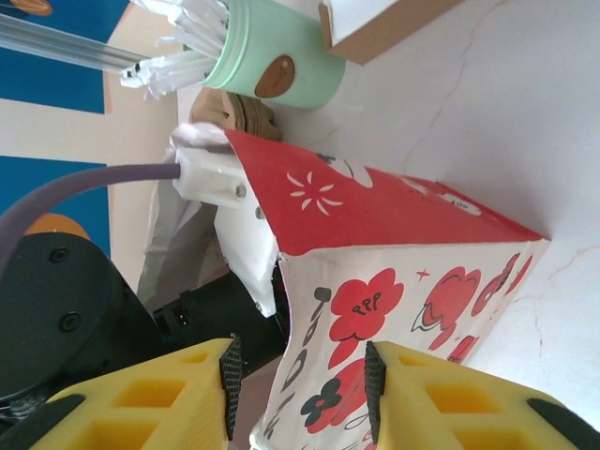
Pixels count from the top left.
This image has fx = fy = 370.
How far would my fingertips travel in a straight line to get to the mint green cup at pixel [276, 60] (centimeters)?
35.0 cm
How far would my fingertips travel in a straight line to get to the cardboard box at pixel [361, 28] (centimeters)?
34.6 cm
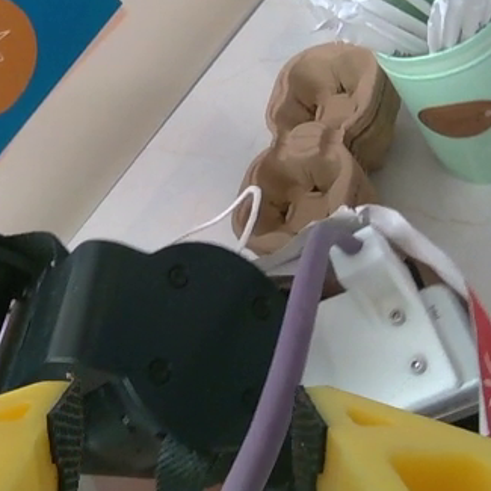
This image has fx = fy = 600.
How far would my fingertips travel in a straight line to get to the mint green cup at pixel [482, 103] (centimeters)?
40.5 cm
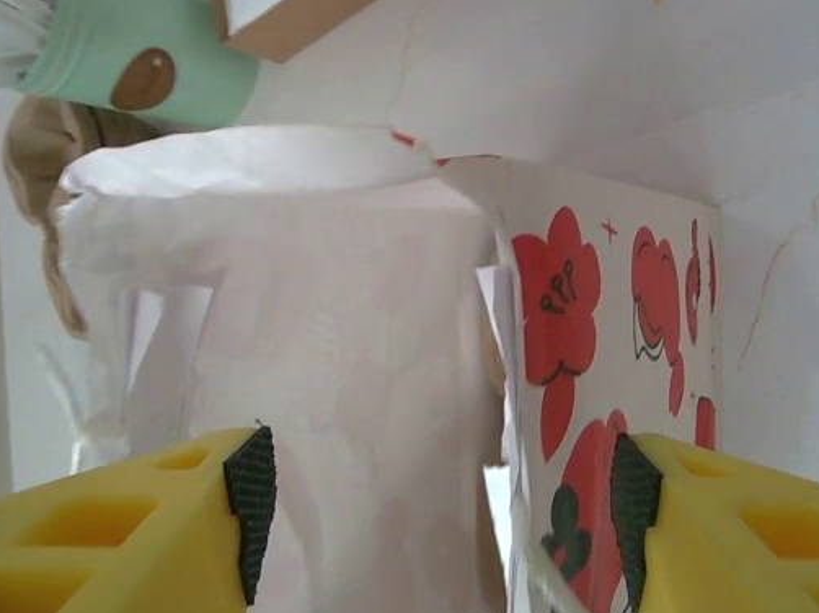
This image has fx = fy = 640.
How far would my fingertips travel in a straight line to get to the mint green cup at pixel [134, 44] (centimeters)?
42.2 cm
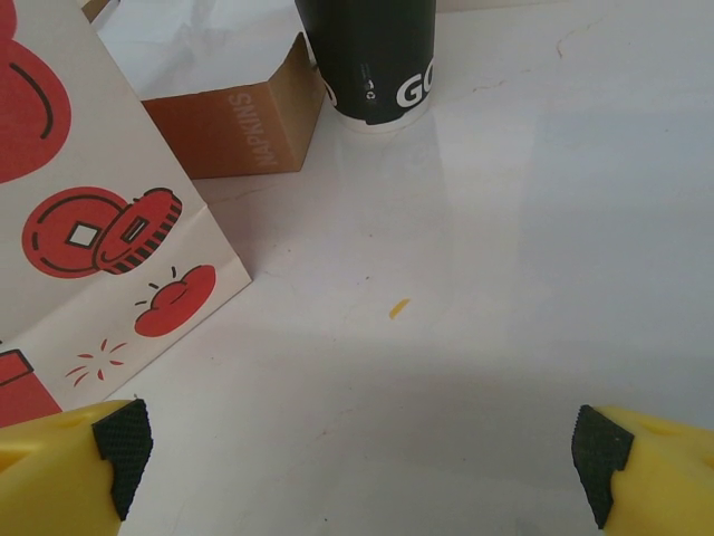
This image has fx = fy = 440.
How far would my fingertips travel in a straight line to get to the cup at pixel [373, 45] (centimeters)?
20.4 cm
